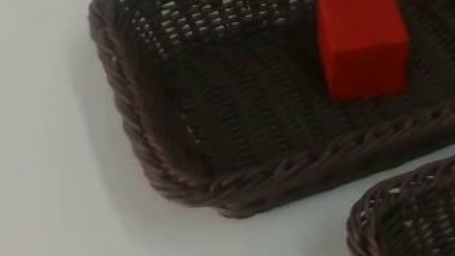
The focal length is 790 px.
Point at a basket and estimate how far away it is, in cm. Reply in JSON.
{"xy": [207, 42], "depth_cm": 55.3}
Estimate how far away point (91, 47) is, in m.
0.577
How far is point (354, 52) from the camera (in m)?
0.484
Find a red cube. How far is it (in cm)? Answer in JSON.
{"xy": [362, 32], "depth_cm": 48.8}
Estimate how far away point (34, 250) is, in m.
0.477
